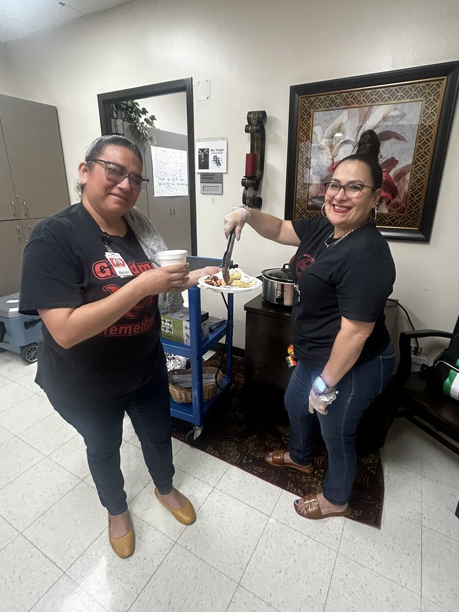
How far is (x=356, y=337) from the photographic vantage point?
101cm

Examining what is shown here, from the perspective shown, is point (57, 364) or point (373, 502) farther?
point (373, 502)

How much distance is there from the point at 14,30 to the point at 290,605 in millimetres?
4458

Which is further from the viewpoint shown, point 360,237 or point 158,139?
point 158,139

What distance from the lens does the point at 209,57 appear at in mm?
2077

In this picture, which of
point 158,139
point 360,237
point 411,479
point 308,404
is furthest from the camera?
point 158,139

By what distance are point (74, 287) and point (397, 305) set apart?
5.66 ft

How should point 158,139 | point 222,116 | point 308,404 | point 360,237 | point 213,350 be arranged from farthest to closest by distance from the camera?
point 158,139 > point 213,350 > point 222,116 > point 308,404 > point 360,237

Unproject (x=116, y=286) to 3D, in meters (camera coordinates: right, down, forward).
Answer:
(-0.34, -0.06, 0.95)

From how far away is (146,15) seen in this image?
2196 millimetres

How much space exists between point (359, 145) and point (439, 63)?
0.49m

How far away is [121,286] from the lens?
0.96 metres

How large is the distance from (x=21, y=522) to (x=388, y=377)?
1.72m

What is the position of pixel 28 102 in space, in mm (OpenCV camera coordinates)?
(-1807, -1837, 2749)

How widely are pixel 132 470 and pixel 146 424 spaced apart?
2.01ft

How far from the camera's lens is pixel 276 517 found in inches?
57.3

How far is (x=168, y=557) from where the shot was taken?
4.28 feet

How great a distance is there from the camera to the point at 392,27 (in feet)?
5.14

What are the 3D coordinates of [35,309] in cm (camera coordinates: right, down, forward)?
(-52, 1, 85)

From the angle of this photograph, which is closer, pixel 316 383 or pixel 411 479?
pixel 316 383

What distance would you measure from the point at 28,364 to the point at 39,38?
2.96 metres

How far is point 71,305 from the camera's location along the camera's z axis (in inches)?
32.9

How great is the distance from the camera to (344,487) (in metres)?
1.38
